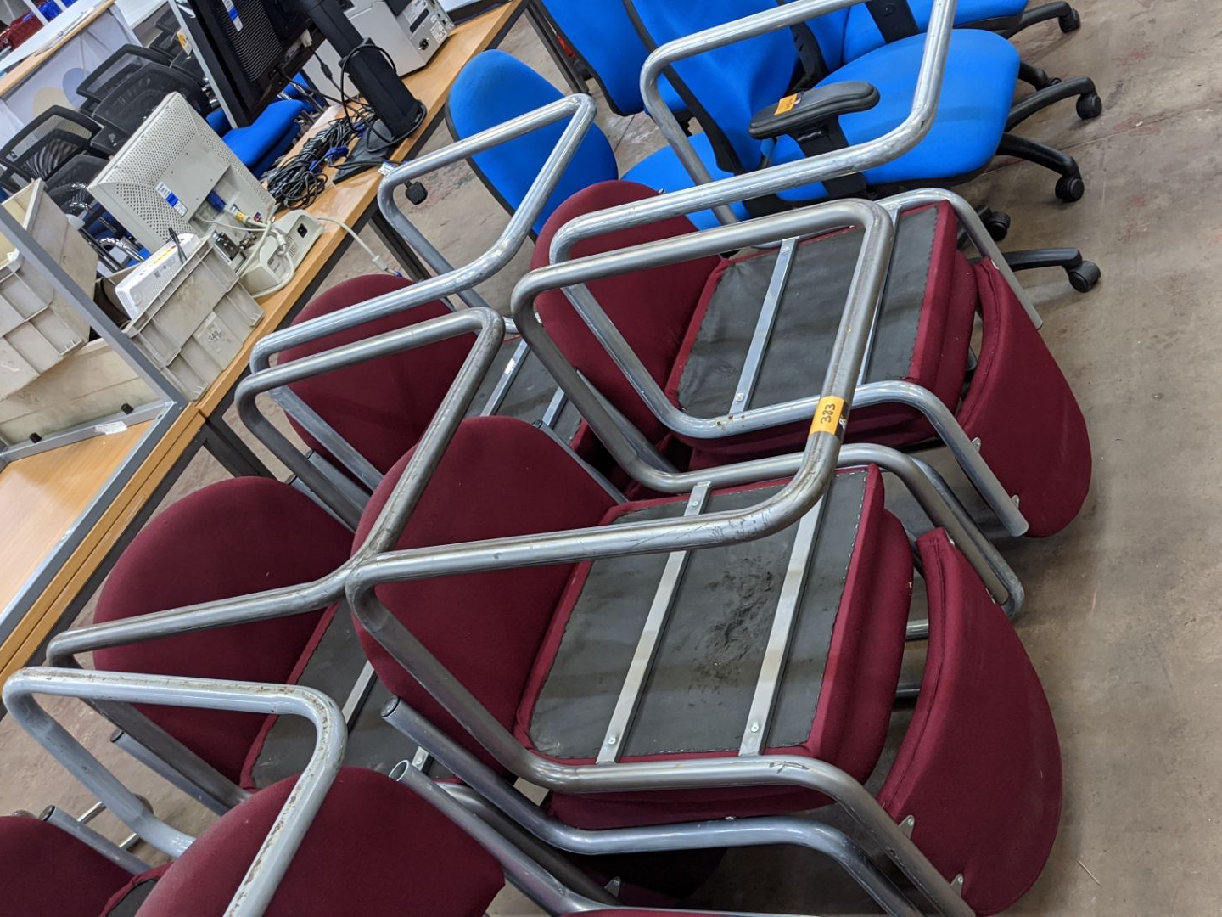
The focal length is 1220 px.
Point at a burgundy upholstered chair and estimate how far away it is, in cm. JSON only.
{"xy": [909, 348], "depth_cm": 154.8}
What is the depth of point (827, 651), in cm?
125.6
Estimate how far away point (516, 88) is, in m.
2.02
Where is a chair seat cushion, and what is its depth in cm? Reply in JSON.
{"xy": [728, 655], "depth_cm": 130.4}
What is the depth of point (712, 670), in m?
1.30
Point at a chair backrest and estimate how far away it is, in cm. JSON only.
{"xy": [495, 601], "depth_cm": 134.9}
